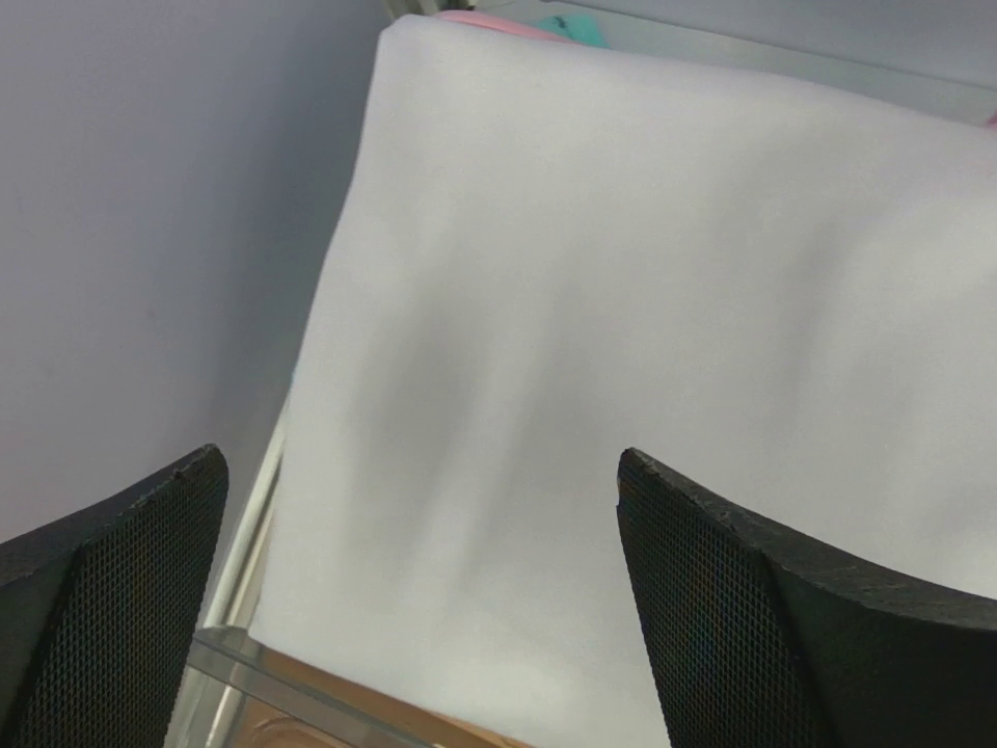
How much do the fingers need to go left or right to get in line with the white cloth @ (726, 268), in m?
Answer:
Right 0.091 metres.
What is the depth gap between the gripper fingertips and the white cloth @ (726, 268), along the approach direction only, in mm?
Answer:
75 millimetres.
